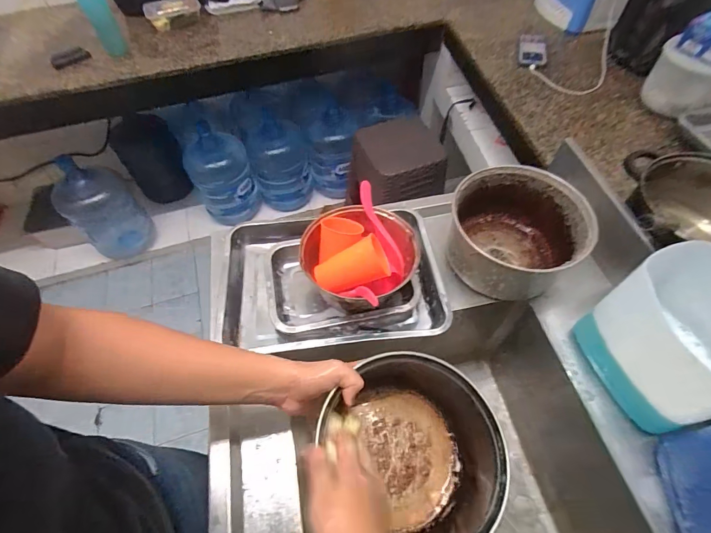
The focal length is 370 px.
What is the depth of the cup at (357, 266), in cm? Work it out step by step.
Edge pixels: (318, 286), (384, 252)
Real size ≈ 12.8 cm
Apparent size = √((384 - 318)² + (286 - 252)²) = 74 px
Distance from the camera = focal length × real size / apparent size = 370 × 12.8 / 74 = 64.0 cm
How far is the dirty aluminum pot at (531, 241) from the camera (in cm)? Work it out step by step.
Edge pixels: (448, 235), (598, 234)
Real size ≈ 27.8 cm
Apparent size = √((598 - 448)² + (235 - 234)²) = 150 px
Distance from the camera = focal length × real size / apparent size = 370 × 27.8 / 150 = 68.6 cm
